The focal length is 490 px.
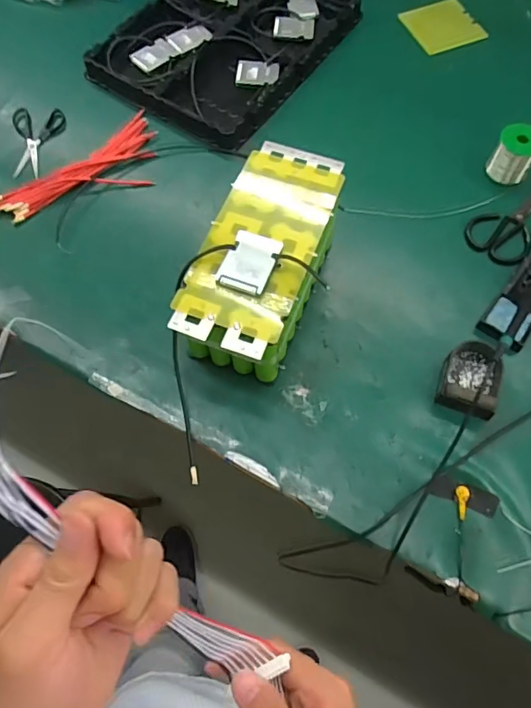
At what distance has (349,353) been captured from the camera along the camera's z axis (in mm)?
720

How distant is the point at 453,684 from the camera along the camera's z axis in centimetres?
111.2

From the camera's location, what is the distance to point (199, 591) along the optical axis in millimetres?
1179

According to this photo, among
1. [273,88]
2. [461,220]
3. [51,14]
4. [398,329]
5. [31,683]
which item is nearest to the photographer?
[31,683]

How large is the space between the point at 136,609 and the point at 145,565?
1.9cm

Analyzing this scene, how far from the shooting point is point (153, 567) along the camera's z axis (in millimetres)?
237

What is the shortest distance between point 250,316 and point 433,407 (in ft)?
0.977

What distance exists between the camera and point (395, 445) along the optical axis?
659 mm

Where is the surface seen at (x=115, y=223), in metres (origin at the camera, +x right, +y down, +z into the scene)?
(-0.249, -0.217, 0.818)

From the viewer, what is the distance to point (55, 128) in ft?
2.918

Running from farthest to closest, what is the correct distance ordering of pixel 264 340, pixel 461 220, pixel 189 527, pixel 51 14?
pixel 189 527 > pixel 51 14 > pixel 461 220 > pixel 264 340

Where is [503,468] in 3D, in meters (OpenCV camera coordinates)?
(0.312, 0.150, 0.646)

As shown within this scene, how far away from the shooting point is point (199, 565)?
1272mm

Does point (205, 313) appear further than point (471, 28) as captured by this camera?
No

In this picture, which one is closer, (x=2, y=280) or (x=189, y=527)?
(x=2, y=280)

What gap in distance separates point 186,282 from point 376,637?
1.023 m

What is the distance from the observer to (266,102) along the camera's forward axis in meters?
0.898

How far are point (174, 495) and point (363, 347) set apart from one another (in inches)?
31.16

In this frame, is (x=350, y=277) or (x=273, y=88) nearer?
(x=350, y=277)

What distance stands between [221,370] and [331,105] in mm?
610

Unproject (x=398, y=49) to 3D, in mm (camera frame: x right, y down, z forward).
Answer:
(283, -649, 1051)

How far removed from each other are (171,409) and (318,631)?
2.829 ft

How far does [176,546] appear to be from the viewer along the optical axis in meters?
1.236
